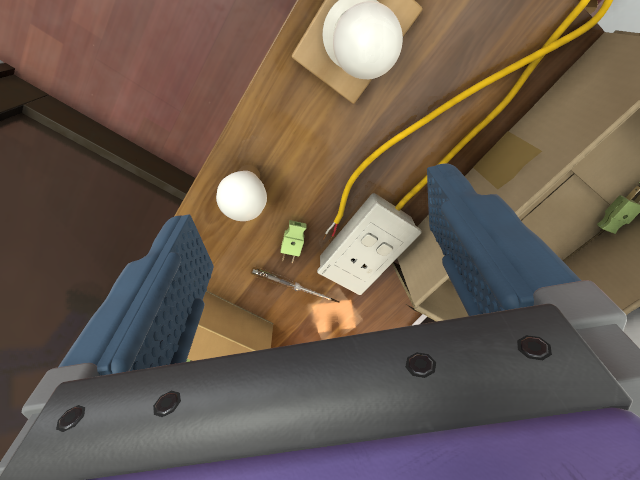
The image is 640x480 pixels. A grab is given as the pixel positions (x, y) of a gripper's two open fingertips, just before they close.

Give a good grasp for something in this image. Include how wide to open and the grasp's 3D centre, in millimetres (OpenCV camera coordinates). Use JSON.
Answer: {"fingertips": [[209, 178], [276, 201]], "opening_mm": 70, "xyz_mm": [-77, -51, 376]}

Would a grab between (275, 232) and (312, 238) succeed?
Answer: Yes

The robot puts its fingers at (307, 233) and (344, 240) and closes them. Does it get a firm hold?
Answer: No

